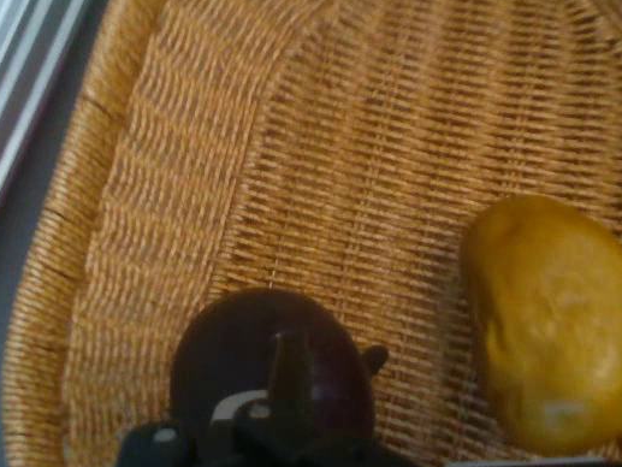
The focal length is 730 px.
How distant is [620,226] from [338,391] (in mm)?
137

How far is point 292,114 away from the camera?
336mm

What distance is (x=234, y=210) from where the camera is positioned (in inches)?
12.98

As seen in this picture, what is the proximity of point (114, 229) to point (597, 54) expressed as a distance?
8.65 inches

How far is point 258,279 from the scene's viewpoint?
0.323m

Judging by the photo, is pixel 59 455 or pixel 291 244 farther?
pixel 291 244

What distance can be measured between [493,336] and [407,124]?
11.3 centimetres

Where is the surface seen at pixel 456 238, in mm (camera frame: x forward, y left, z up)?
(308, -62, -2)

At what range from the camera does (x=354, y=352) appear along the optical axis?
260 mm

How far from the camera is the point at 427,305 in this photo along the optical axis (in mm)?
305

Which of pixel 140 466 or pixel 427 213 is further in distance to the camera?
pixel 427 213

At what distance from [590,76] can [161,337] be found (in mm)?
216

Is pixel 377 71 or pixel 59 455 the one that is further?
pixel 377 71

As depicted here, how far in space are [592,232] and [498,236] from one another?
3.2 cm

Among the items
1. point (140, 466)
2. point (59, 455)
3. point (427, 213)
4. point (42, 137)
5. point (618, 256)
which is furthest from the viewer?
point (42, 137)

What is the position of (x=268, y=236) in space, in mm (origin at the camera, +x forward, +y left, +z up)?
(327, 19, -1)

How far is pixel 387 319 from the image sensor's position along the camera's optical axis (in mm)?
307

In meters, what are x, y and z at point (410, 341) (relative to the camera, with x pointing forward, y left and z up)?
(0.303, -0.042, -0.045)

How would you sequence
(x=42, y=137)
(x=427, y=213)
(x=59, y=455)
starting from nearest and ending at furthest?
(x=59, y=455), (x=427, y=213), (x=42, y=137)

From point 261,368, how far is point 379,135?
0.131 m

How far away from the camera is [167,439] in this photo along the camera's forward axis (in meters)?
0.122

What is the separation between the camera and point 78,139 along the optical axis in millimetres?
291

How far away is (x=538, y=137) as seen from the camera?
30.9 centimetres
